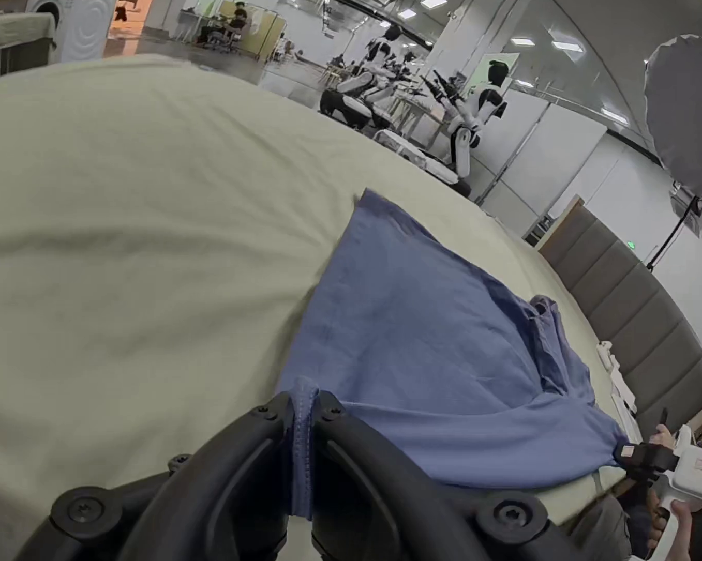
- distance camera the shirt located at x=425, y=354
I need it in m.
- 0.22 m
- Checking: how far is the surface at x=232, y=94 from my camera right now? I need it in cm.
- 61 cm
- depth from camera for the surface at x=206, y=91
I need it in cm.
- 53 cm
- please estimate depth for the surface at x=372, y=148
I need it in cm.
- 86 cm
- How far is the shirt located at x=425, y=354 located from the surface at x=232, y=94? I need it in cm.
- 75 cm
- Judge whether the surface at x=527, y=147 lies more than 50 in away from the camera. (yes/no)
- Yes
